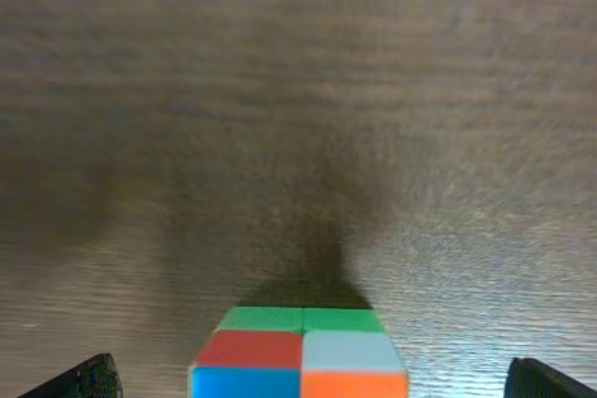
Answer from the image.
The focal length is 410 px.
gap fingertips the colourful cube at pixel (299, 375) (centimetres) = 0.5
